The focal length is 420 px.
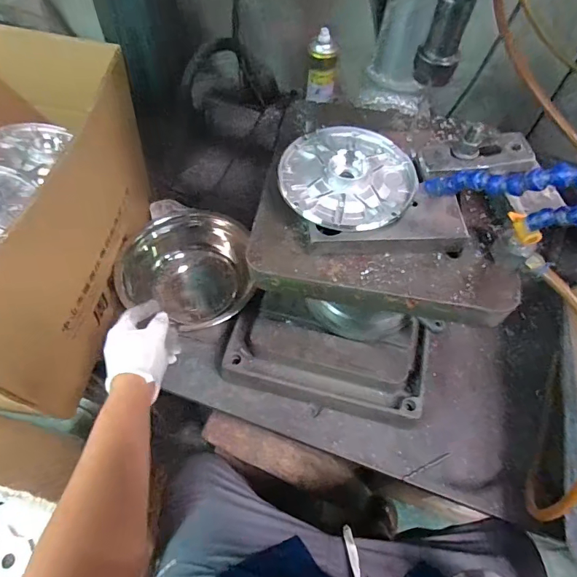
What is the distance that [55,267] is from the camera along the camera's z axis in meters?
0.640

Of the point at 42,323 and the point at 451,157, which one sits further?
the point at 42,323

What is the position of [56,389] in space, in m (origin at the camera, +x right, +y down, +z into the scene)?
(-0.354, 0.154, 0.648)

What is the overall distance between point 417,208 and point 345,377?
1.028ft

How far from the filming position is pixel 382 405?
0.626 meters

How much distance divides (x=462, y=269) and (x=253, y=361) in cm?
34.7

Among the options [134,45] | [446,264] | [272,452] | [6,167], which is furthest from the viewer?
[272,452]

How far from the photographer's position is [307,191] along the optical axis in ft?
1.377

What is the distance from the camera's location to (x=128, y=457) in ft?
1.365

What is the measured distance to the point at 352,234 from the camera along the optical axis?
40.5cm

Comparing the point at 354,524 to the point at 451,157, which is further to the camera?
the point at 354,524

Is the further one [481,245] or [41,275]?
[41,275]

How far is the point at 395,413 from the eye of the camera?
24.38 inches

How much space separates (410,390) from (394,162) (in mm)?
351

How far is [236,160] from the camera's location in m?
1.018

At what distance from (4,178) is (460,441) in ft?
2.342

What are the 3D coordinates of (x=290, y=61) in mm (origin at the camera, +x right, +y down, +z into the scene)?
(5, -635, 1188)

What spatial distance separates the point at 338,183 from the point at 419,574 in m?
0.494

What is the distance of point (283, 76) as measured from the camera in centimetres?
121.3

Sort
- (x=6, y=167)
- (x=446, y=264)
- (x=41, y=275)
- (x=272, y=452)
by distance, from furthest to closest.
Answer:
(x=272, y=452)
(x=41, y=275)
(x=6, y=167)
(x=446, y=264)

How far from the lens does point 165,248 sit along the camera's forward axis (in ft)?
2.265

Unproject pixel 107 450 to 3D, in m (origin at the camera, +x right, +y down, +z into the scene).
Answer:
(-0.171, 0.153, 0.401)

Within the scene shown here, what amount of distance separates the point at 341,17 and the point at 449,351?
34.94 inches
